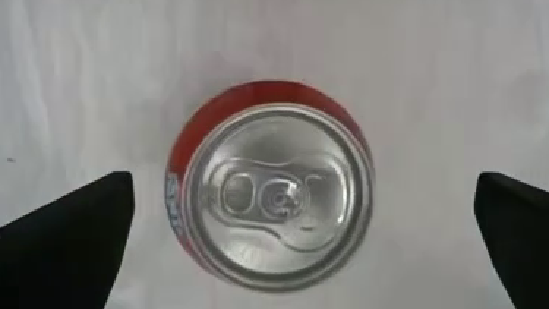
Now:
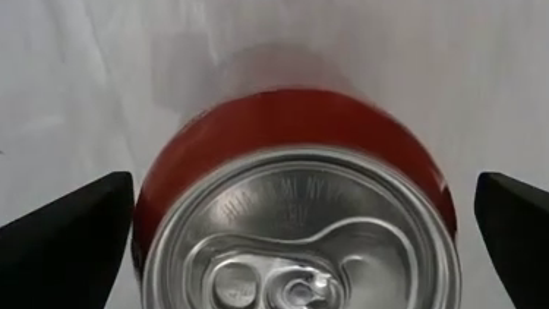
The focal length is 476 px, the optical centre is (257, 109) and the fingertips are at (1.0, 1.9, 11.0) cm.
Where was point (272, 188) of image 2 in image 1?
[263, 131]
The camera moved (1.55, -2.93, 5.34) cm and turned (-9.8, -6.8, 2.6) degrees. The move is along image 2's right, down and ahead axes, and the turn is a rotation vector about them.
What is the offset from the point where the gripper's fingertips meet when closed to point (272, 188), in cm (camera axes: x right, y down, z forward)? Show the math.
Same point in image 1: (263, 131)
Lens distortion: small
Without the rotation = (263, 131) rotated by (9.8, 6.8, -2.6) degrees = (319, 47)
Disparity in y = 47 - 188 = -141 px
Pixels from centre = 47 - 109 = -62 px
Depth = (focal length * move down - pixels from centre * move ahead) / disparity = (476 * (-2.93) - (-62) * 5.34) / (-141) = (-1394.68 - (-331.08)) / (-141) = -1063.6 / (-141) = 7.5 cm
Right of the camera = (x - centre x) * depth / focal length = (272 - 257) * 7.5 / 476 = 0.2 cm
Down from the camera = (y - centre y) * depth / focal length = (188 - 109) * 7.5 / 476 = 1.2 cm
Offset = (right, down, depth) - fingertips = (0.2, 1.2, 7.5) - (1.0, 1.9, 11.0) = (-0.8, -0.7, -3.5) cm
Between the fingers? maybe
